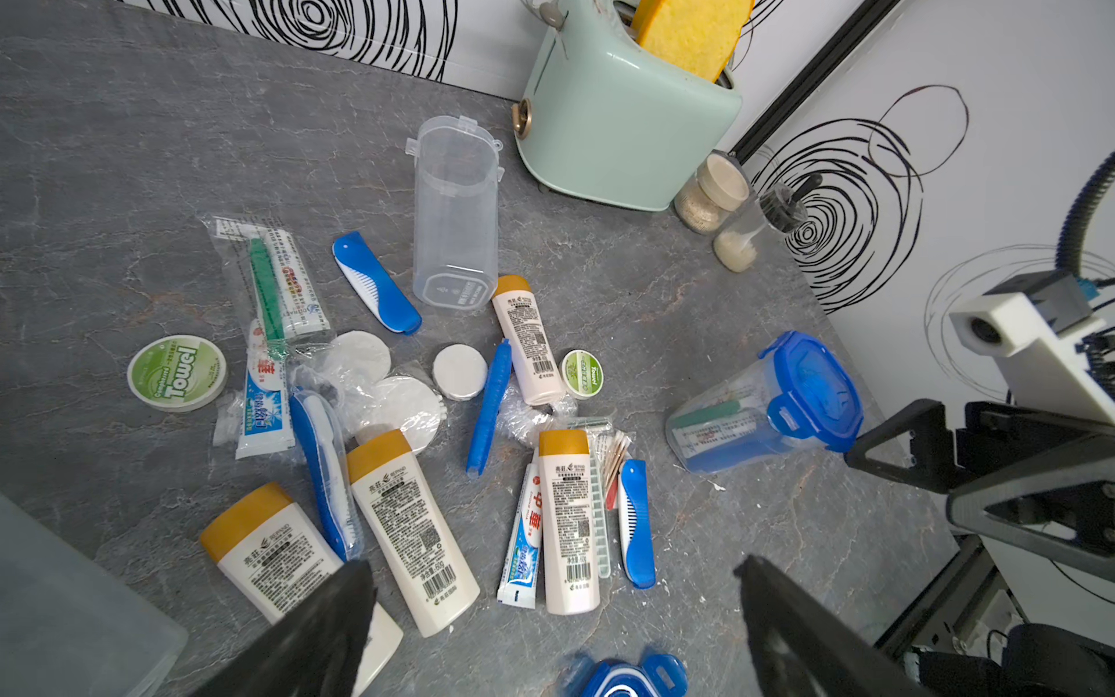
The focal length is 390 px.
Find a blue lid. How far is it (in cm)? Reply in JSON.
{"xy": [819, 408], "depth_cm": 28.4}
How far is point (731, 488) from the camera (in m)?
0.413
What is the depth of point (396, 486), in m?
0.253
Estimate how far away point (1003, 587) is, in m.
0.541
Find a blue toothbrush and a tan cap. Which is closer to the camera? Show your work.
Blue toothbrush: pixel (369, 279), depth ≈ 32.5 cm
Tan cap: pixel (722, 180), depth ≈ 54.1 cm
Comparison: 32.5 < 54.1
Closer: blue toothbrush
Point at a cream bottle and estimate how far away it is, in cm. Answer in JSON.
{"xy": [392, 495], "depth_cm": 25.0}
